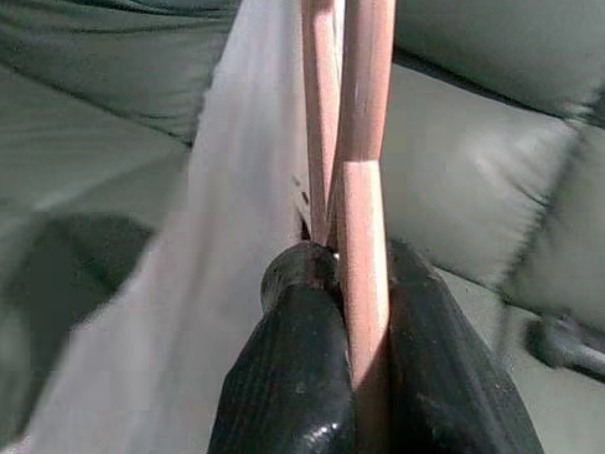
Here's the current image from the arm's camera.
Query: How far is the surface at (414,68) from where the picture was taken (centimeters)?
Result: 77.6 cm.
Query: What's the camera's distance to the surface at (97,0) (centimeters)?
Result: 81.5 cm.
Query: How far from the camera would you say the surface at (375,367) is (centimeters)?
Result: 6.4 cm.
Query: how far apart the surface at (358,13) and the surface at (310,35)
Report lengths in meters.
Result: 0.038 m.
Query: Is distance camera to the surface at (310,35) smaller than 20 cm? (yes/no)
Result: Yes.
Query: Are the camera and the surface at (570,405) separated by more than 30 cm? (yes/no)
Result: Yes.
